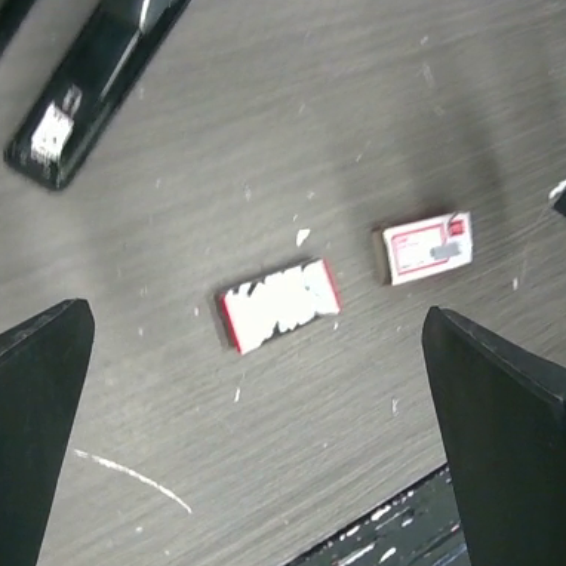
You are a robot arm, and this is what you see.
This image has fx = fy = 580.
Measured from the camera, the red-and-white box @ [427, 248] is 39.2 cm away.
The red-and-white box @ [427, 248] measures 3.7 cm across.
